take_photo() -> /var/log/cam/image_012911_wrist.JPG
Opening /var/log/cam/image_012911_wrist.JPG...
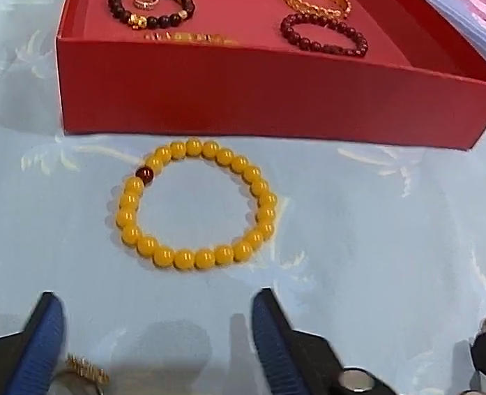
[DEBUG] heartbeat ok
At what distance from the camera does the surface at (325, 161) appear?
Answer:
204 mm
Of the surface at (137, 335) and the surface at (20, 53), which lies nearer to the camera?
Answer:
the surface at (137, 335)
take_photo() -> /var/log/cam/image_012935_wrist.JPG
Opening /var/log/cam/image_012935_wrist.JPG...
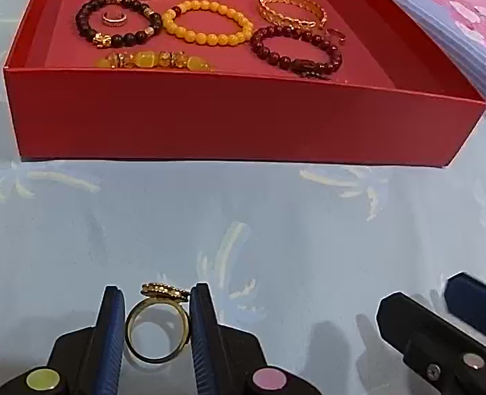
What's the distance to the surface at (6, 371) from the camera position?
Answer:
117 mm
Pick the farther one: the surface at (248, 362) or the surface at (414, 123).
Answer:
the surface at (414, 123)
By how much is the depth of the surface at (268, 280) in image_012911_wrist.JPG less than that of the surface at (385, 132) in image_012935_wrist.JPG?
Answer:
50 mm
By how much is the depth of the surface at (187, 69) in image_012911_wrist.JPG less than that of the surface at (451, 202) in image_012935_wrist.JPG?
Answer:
62 mm
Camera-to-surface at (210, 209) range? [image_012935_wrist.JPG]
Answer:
181 mm
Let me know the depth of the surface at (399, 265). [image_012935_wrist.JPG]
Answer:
187 mm
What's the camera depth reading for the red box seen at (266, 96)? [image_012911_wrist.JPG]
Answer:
182 mm
